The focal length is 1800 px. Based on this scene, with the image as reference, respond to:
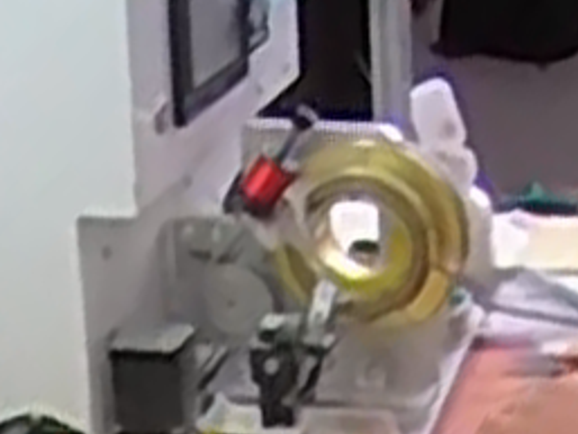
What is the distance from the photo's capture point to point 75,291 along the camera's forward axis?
1003mm

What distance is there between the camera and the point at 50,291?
100.6 centimetres

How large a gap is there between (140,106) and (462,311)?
344 mm

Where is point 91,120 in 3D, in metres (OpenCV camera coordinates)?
(-0.103, -0.051, 0.961)

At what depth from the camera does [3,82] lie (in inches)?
38.32

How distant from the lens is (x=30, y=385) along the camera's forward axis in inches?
40.57

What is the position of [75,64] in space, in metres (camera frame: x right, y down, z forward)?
(-0.110, -0.079, 0.951)

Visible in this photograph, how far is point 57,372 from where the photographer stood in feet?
3.362

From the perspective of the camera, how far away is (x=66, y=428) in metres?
1.031

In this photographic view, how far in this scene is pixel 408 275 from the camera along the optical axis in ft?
3.377

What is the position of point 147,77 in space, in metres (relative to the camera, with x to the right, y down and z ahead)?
(-0.074, -0.074, 0.968)

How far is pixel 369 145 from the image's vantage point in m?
1.045

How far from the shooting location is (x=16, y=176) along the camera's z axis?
98.8 centimetres

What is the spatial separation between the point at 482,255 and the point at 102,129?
0.437 metres
